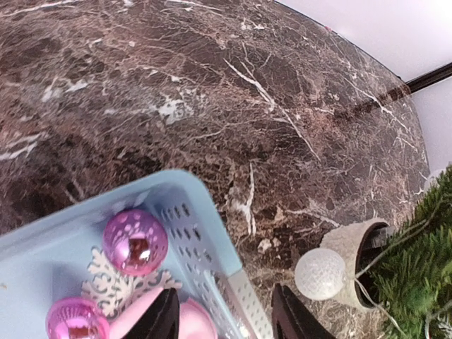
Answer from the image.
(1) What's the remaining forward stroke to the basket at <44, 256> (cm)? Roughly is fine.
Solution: 4 cm
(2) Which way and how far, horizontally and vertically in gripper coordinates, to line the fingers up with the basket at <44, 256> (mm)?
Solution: Left: 139 mm / down: 33 mm
